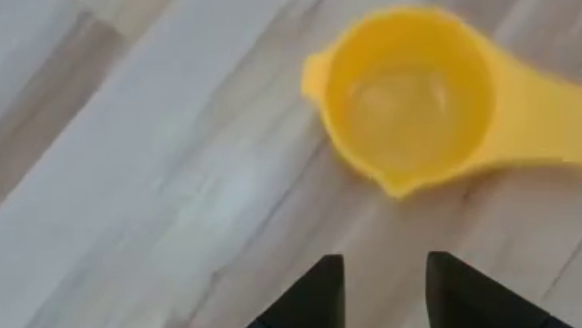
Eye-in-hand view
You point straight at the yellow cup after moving 36 mm to the right and 7 mm up.
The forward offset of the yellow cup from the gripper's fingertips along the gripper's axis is 136 mm.
